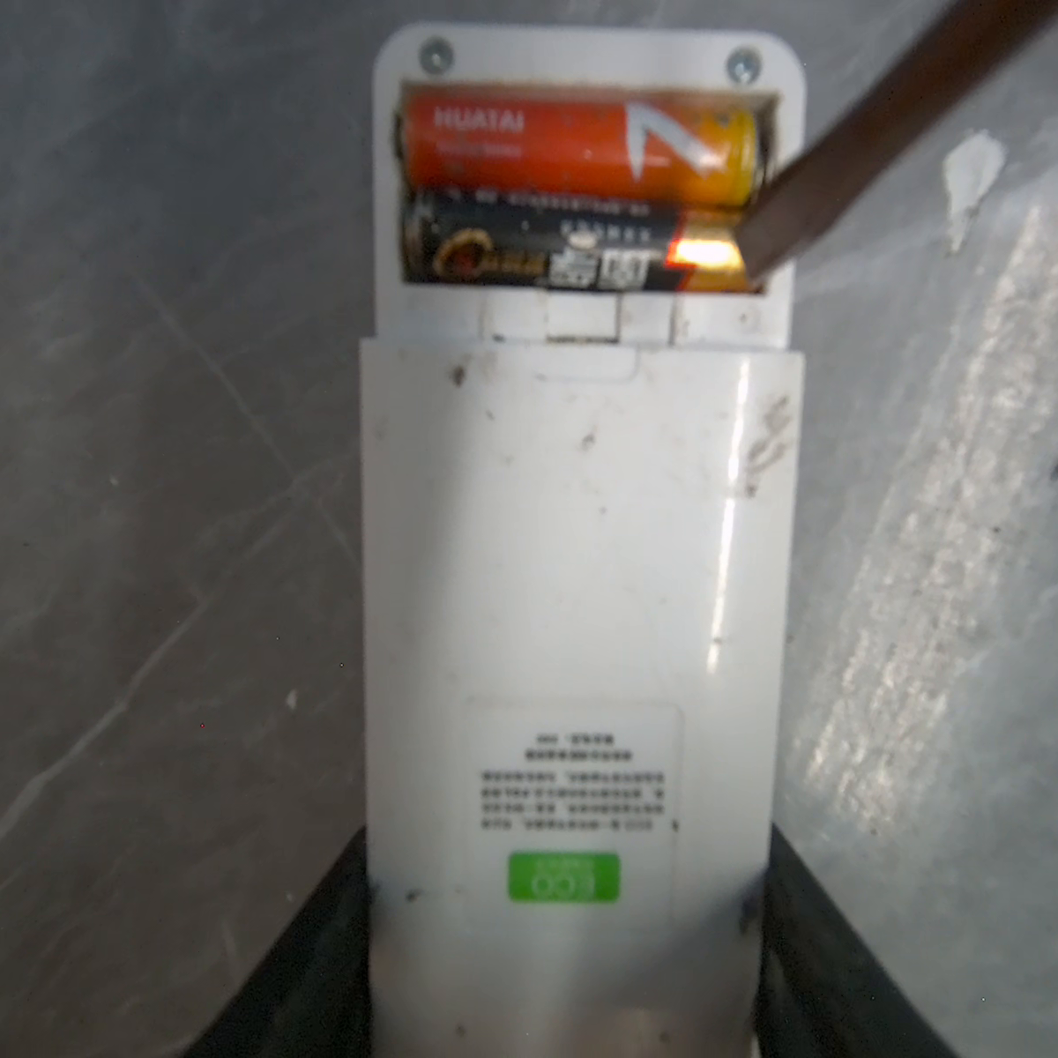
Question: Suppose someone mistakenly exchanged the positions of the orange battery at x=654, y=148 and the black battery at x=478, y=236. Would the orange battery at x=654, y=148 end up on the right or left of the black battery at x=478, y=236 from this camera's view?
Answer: left

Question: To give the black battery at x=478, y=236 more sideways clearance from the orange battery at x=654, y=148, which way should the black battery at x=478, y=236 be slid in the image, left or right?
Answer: left

